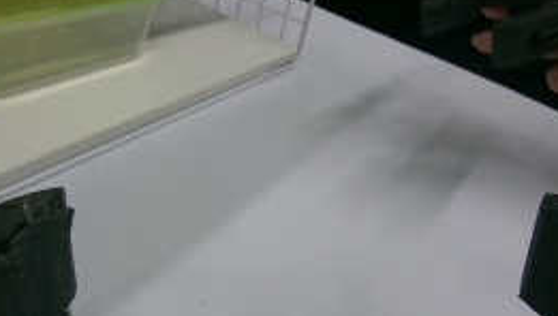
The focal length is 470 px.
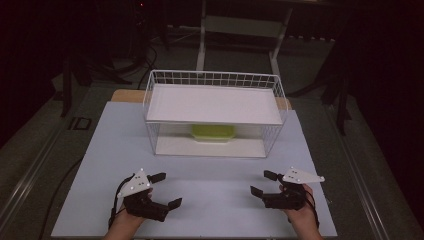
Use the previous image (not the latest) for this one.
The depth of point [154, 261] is 21.0 centimetres.
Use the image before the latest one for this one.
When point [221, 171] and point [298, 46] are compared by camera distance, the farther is point [298, 46].
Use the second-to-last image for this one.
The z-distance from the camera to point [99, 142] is 26.0 centimetres.
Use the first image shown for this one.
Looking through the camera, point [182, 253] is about 21.9 centimetres away.
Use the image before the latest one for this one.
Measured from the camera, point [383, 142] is 35.9 centimetres away.
